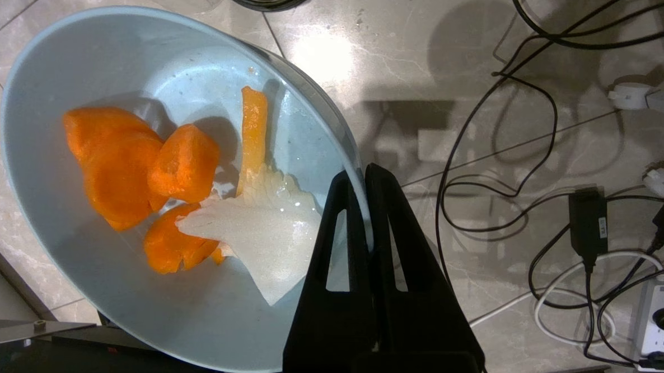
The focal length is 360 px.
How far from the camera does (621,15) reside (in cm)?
52.3

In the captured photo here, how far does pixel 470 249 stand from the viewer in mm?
714

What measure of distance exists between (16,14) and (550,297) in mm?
1194

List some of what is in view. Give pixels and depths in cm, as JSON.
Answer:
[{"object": "dish", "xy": [87, 56], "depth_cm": 10.8}, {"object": "scraps", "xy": [142, 163], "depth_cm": 13.0}]

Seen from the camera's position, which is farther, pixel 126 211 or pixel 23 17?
pixel 23 17

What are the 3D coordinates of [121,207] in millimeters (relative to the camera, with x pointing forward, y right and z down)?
(129, -75, 8)

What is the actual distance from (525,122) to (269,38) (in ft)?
1.516

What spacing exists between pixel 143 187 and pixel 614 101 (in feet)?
2.201

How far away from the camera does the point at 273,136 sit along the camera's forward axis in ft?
0.439

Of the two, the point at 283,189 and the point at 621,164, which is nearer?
the point at 283,189

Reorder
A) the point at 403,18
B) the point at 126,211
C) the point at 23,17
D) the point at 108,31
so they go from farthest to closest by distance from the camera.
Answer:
the point at 23,17 → the point at 403,18 → the point at 126,211 → the point at 108,31

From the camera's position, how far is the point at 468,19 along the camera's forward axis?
22.25 inches

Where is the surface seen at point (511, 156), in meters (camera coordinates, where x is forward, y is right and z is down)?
(0.631, 0.315, -0.052)

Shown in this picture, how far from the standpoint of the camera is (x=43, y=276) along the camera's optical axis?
0.953 m

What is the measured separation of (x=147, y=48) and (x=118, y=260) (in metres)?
0.087

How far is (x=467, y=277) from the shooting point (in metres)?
0.739

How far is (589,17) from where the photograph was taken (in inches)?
20.97

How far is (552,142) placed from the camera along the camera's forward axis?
61.0 cm
